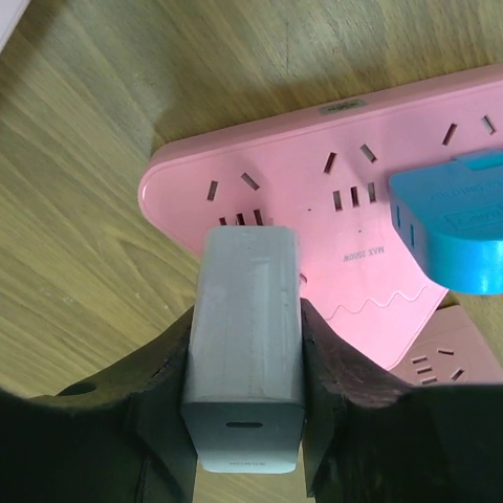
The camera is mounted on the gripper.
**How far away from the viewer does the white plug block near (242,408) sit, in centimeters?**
Maybe 9.6 centimeters.

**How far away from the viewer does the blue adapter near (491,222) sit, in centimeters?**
Maybe 10.5 centimeters.

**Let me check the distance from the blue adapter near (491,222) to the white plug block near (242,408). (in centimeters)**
7.7 centimeters

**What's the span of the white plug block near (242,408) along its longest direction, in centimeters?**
Maybe 7.4 centimeters.

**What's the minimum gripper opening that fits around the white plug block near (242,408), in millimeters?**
28 millimeters wide.

